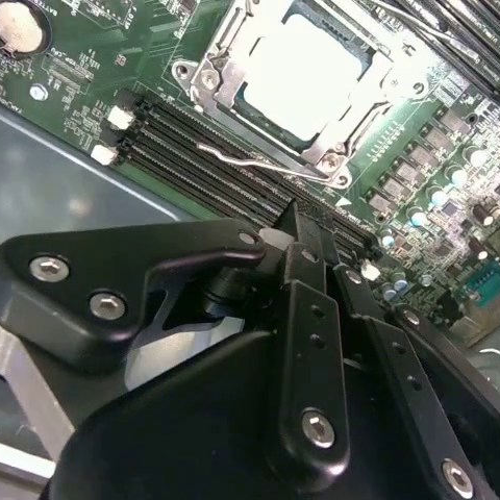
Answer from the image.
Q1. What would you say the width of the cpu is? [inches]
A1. 1.9

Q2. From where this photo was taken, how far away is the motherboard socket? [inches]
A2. 7.4

